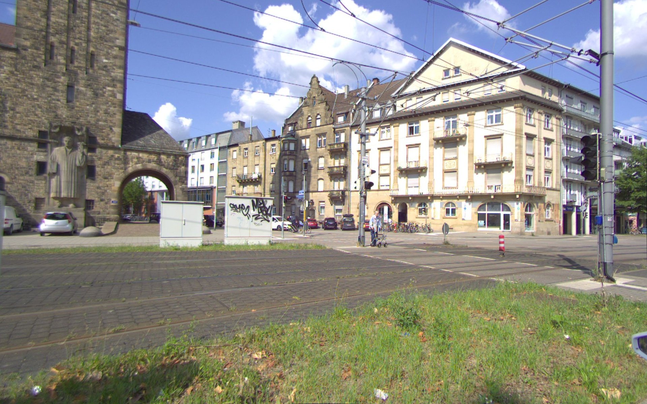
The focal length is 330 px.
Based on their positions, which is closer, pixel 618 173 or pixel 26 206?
pixel 26 206

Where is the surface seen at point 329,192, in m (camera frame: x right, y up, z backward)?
(0.56, 1.77, -52.69)

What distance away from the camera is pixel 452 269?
347 inches

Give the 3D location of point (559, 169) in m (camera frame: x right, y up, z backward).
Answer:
(30.58, 4.43, -43.40)

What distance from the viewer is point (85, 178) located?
26911mm

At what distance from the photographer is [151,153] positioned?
29.3 metres

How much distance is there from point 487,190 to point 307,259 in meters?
36.1

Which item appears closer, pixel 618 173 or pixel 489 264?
pixel 489 264

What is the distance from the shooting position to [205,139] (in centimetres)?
7496

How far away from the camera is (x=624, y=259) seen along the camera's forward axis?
39.0 feet

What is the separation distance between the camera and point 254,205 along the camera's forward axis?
47.6 feet

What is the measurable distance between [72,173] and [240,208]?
20.3 meters

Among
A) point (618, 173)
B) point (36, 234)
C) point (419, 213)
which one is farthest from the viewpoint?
point (618, 173)

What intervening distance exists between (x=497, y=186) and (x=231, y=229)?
113ft

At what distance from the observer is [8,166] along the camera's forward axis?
24.6 meters

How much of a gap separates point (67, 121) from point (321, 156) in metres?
35.0

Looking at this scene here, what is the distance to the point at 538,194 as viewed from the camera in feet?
131

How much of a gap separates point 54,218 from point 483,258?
2520 cm

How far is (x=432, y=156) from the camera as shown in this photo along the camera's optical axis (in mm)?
44261

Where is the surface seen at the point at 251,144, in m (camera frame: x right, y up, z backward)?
(-14.44, 11.19, -64.42)

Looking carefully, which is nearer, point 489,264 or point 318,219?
point 489,264

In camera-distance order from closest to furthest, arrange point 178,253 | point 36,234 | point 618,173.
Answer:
1. point 178,253
2. point 36,234
3. point 618,173

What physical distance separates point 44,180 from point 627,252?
36977 millimetres
